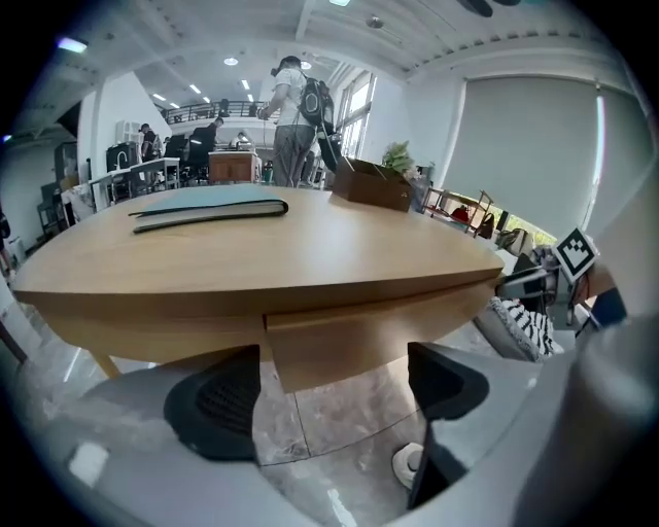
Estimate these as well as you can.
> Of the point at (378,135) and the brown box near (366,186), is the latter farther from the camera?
Nope.
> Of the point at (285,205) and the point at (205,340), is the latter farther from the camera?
Nope.
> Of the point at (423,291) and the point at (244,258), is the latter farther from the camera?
Nope.
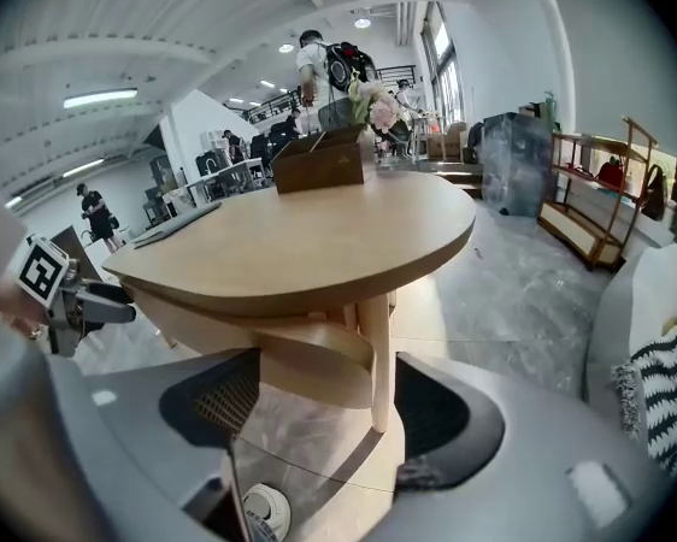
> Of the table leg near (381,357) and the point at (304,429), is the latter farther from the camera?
Yep.
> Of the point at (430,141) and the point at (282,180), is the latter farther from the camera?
Nope.
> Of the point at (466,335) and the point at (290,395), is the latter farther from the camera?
Nope.
